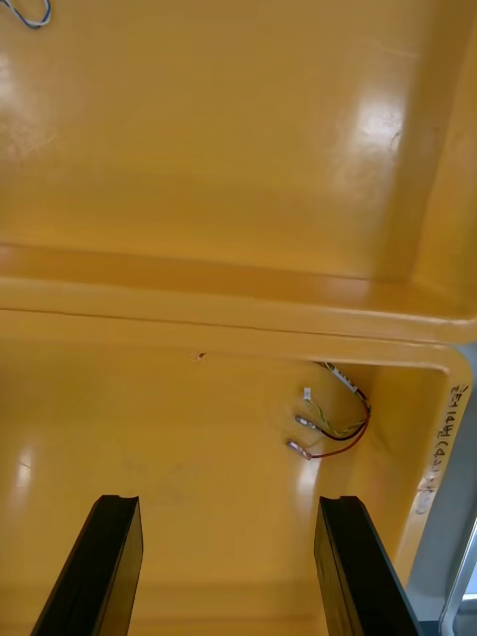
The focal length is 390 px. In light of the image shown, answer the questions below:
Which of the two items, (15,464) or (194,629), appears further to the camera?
(194,629)

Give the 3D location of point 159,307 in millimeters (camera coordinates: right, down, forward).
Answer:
(-34, -5, 188)

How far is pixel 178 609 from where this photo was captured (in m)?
0.329

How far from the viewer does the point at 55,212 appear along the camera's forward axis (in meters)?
0.229

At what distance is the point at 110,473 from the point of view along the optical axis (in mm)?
284

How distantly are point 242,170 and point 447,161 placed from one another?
5.10 inches

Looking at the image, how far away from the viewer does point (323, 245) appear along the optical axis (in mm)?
254

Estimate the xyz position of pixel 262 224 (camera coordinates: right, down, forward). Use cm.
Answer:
(2.0, -5.8, 24.5)

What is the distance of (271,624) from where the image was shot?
0.341m

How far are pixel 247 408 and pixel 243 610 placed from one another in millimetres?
200

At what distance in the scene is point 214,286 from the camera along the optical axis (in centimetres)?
20.5

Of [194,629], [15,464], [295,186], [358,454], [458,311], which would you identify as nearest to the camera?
[458,311]

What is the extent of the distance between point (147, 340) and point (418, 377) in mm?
166

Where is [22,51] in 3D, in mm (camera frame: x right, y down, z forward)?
(-109, -140, 204)

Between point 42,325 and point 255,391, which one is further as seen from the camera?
point 255,391

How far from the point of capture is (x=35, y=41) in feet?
0.666

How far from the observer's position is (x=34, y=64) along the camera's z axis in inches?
8.11

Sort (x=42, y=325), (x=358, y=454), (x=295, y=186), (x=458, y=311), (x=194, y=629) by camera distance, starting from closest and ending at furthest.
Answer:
(x=42, y=325)
(x=458, y=311)
(x=295, y=186)
(x=358, y=454)
(x=194, y=629)

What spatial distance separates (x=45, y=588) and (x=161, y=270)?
277 mm

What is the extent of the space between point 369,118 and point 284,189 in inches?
2.57

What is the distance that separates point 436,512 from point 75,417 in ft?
1.010

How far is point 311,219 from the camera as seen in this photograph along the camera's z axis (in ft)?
0.813

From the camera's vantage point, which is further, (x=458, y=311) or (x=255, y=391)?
(x=255, y=391)
